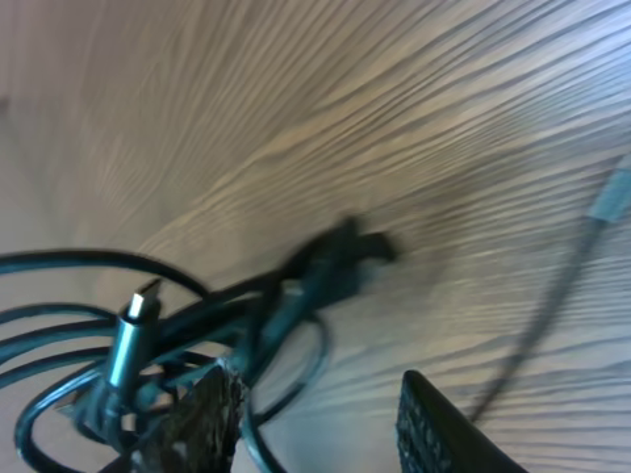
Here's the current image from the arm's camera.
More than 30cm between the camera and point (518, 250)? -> Nope
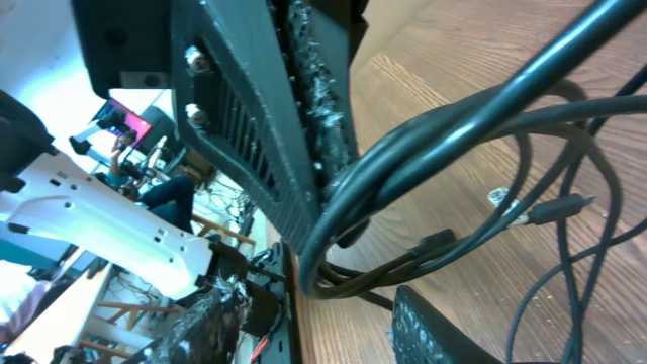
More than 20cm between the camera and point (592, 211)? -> Yep
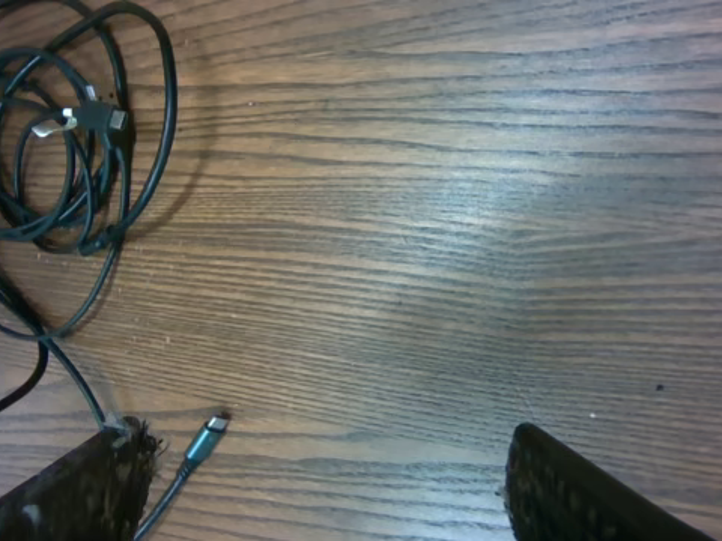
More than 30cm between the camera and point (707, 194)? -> Nope
